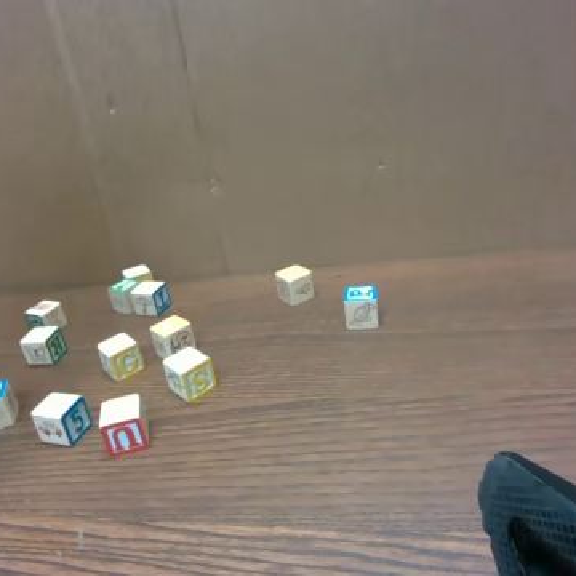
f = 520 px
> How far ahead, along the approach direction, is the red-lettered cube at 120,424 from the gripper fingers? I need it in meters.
Still 0.227 m.
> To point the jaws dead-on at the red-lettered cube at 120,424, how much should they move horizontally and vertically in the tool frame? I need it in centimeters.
Move 8.3 cm to the left and 17.5 cm down.
